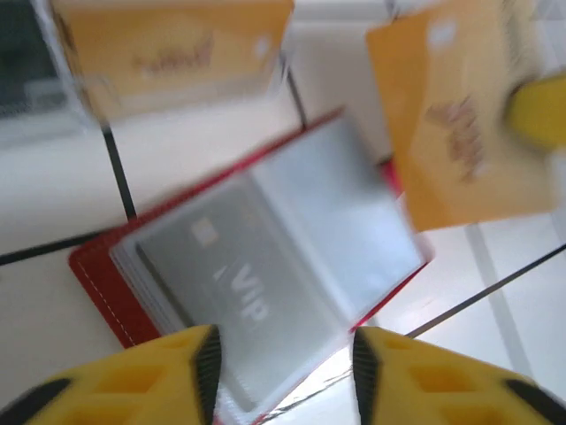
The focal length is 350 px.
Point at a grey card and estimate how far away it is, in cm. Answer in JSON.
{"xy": [230, 274], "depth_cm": 15.3}
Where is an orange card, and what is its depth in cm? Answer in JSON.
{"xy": [443, 133], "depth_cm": 14.0}
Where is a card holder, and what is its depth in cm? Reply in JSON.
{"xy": [106, 274], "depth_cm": 13.6}
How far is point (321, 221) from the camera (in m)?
0.174
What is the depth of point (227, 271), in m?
0.152
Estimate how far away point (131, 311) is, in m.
0.137
